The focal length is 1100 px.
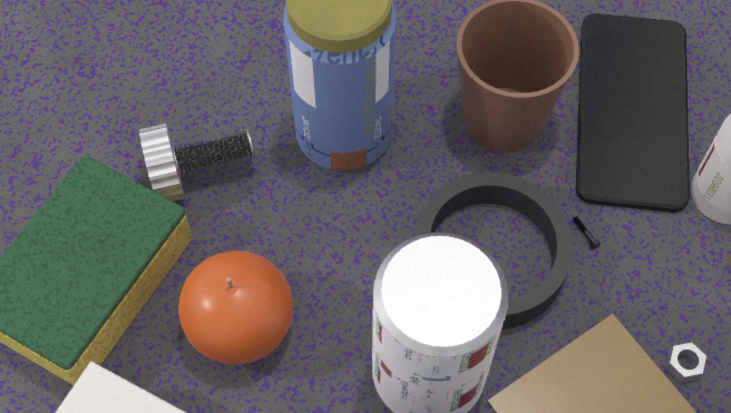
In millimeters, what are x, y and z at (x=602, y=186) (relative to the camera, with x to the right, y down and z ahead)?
(149, -13, 691)

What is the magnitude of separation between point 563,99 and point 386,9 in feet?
0.63

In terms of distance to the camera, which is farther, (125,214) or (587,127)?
(587,127)

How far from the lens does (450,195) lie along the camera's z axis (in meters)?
0.67

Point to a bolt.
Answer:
(177, 161)

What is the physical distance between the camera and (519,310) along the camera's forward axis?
2.087ft

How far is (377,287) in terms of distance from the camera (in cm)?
53.9

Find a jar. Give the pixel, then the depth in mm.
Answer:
(341, 60), 594 mm

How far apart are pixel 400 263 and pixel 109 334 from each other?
19.4cm

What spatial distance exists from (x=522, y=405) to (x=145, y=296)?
0.23 meters

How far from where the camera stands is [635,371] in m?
0.64

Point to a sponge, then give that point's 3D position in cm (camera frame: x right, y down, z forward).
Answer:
(80, 269), at (-16.2, 3.6, 63.2)

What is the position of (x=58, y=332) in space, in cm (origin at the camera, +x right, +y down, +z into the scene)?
(-17.0, 7.0, 61.5)

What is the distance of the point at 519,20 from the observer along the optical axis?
67.9 centimetres

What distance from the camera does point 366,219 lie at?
0.69m

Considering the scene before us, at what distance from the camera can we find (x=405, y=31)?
0.76 meters

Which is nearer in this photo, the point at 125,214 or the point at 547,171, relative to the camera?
the point at 125,214

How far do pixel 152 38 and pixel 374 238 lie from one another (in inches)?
8.43

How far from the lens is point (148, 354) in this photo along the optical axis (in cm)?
65.0
